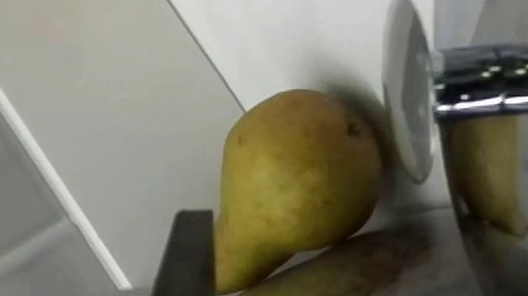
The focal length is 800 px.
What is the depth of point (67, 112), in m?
0.40
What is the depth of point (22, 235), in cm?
39.6
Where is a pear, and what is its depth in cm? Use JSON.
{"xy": [302, 161], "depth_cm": 30.9}
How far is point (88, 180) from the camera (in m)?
0.39
